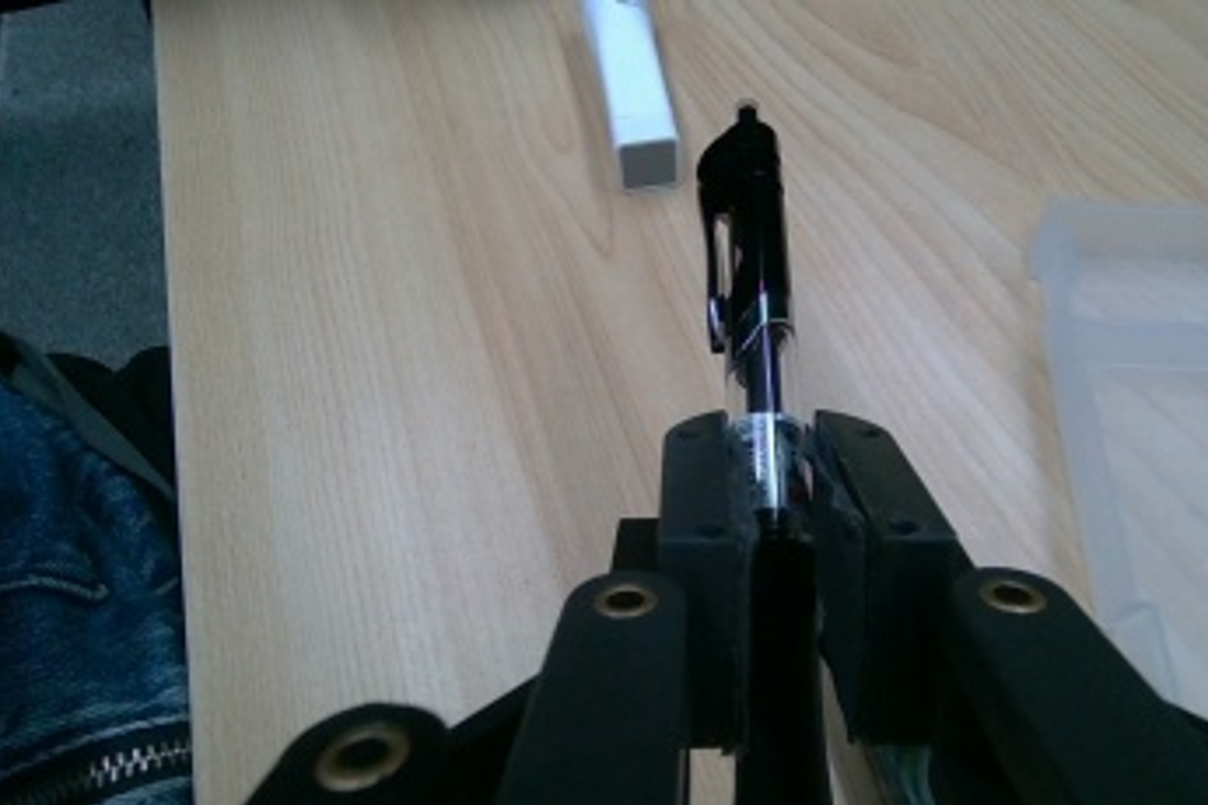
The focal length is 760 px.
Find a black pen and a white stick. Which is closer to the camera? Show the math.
Black pen: pixel (747, 246), depth ≈ 12.5 cm
White stick: pixel (635, 92), depth ≈ 23.4 cm
Depths: 12.5 < 23.4
Closer: black pen
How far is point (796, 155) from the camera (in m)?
0.250
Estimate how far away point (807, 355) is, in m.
0.211
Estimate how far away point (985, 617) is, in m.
0.064
